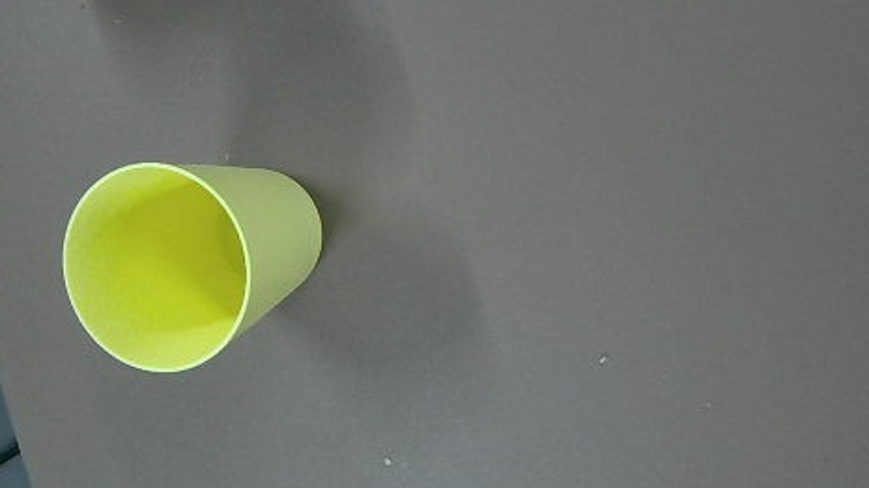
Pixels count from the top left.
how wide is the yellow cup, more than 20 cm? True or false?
false
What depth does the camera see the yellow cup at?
37.3 cm
